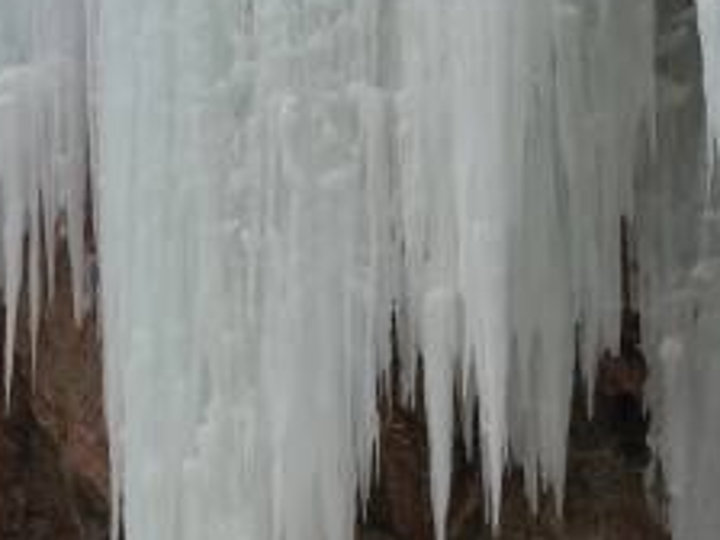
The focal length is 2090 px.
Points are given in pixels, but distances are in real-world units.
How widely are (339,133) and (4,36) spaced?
1.25 metres

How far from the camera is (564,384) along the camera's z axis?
16.4ft

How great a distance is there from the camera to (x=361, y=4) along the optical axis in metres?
5.11

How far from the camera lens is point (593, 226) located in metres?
5.02

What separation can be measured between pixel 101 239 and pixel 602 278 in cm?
130

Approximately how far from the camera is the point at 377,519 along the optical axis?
6094 millimetres

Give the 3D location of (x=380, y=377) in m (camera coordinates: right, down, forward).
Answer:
(0.06, 0.29, 5.65)

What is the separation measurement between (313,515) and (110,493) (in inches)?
37.2

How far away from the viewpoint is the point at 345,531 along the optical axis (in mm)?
5087

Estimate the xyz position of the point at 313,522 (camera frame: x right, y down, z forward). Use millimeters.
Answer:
(-113, 616, 5115)

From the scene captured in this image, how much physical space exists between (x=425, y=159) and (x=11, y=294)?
134 cm

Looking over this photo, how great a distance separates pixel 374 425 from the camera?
16.9 ft

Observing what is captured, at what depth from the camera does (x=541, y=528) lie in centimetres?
596

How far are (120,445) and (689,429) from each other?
1.46 meters

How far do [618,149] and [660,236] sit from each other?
0.97 ft

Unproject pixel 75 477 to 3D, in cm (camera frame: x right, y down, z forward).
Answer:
(-93, 68, 687)

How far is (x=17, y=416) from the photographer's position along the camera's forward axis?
23.4 feet

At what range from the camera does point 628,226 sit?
17.2ft
